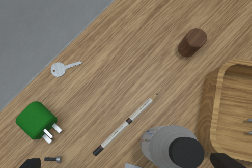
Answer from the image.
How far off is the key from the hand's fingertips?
27cm

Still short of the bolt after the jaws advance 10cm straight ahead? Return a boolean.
true

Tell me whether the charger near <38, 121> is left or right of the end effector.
left

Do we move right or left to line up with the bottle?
right

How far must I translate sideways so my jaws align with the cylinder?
right 12cm

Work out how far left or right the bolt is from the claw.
left 8cm

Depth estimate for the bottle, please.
19cm

